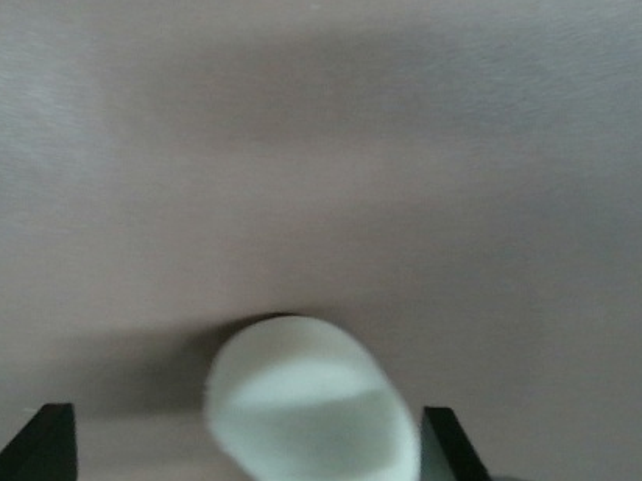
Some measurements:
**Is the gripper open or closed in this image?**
The gripper appears to be open.

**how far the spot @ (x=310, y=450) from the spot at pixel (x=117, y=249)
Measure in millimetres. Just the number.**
79

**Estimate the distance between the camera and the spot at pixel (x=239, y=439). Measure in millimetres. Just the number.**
160

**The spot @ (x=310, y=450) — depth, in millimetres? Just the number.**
159

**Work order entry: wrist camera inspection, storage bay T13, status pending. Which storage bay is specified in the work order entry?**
Storage bay T13

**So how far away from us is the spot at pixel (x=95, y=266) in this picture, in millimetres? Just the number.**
175

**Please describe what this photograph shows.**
A blurry, pale, rounded object lies on a smooth greyish surface near the bottom of the view, with a dark gripper finger visible on either side.

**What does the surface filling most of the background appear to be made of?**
Possibly brushed metal

